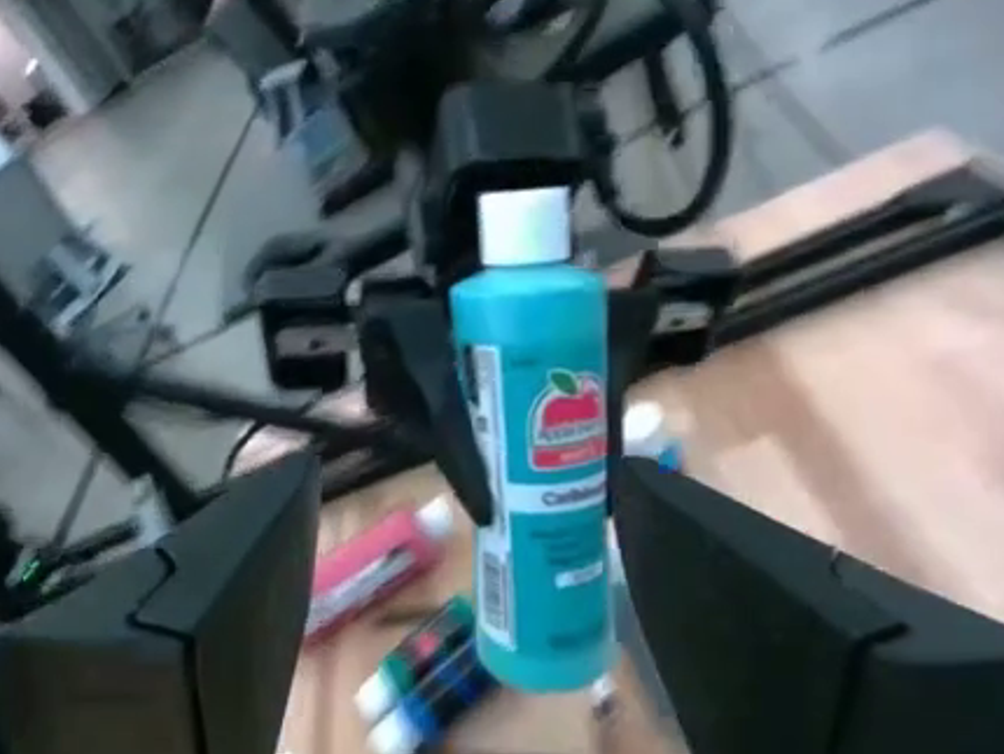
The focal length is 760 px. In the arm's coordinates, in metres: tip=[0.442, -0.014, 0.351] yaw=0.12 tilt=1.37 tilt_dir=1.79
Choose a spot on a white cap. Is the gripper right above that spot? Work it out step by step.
White cap: at (526, 227)
Where the gripper would land: below the image
Error right in the image ≈ 0.018 m
Error up in the image ≈ 0.138 m
Image right, in the arm's axes = (cos(yaw), sin(yaw)) = (cos(0.12), sin(0.12)) = (0.993, 0.120)
Image up, in the arm's axes = (-sin(yaw), cos(yaw)) = (-0.120, 0.993)
Move = error right × image right + error up × image up = 0.018 × (0.993, 0.120) + 0.138 × (-0.120, 0.993) = (0.001, 0.139) m
Goal = tip + move = (0.442, -0.014) + (0.001, 0.139) = (0.443, 0.125) m
Distance to move = √(0.001² + 0.139²) = 0.139 m
Lined up (within 0.02 m)? 0.139 ≥ 0.02, so no
